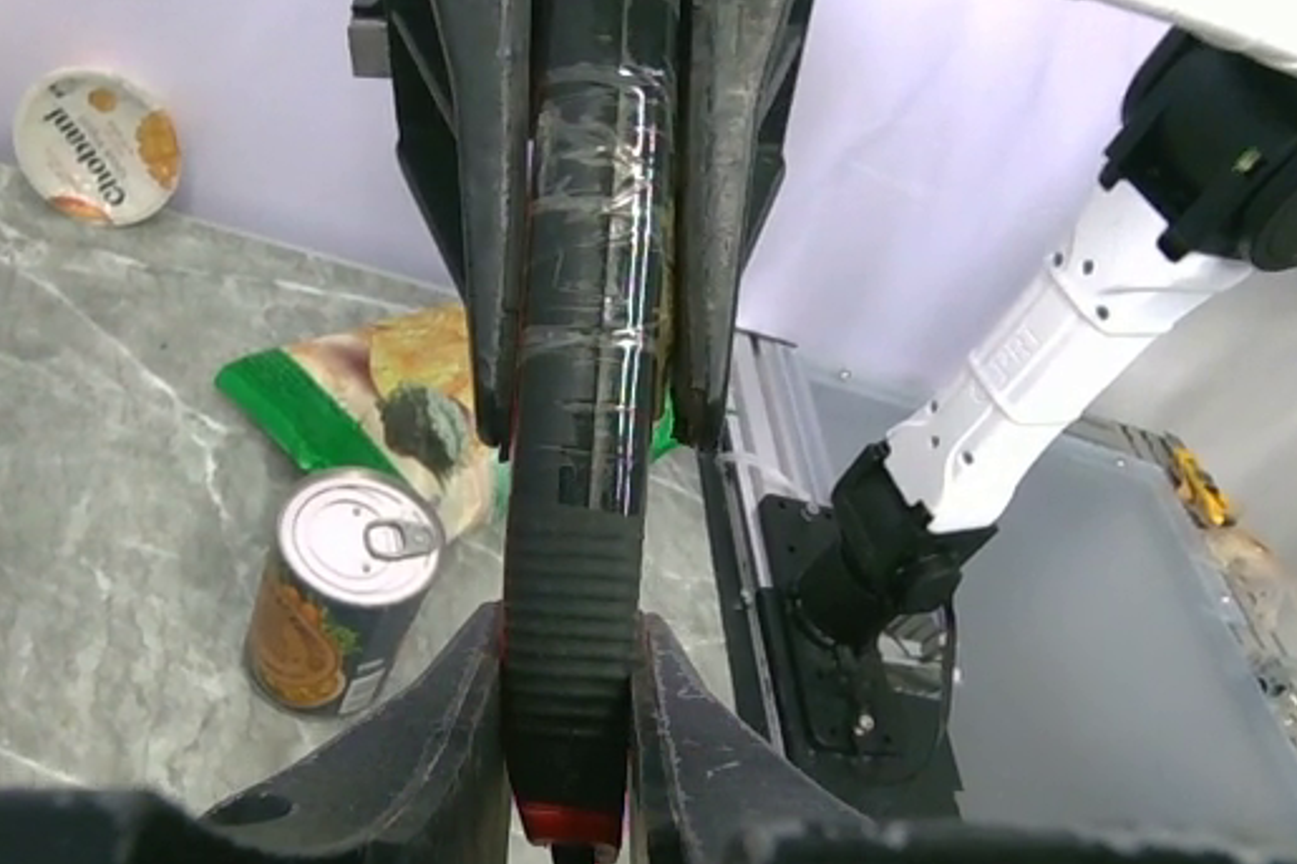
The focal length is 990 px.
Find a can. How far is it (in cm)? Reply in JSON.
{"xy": [353, 565], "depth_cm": 42.1}
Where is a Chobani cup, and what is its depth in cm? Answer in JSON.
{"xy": [96, 142], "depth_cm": 60.9}
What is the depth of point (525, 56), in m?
0.118
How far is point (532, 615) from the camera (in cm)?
11.6
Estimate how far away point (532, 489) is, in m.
0.116
